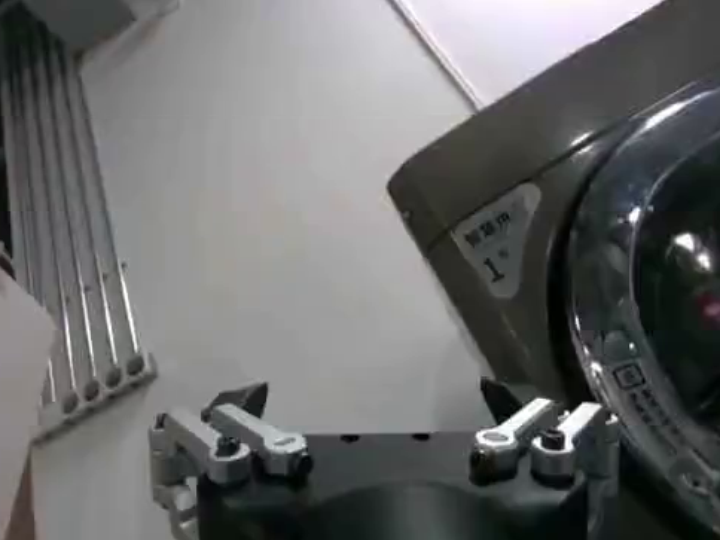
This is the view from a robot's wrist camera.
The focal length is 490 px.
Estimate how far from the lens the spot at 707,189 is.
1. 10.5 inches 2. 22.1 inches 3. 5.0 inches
2
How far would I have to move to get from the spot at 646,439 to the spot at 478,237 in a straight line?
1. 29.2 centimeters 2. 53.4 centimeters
1
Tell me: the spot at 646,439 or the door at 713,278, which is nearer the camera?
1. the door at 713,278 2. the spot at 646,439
2
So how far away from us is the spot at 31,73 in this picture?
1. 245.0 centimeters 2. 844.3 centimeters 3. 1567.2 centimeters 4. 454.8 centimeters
1
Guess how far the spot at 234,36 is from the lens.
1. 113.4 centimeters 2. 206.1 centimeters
2
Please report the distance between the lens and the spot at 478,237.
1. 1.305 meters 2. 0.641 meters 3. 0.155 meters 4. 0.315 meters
2
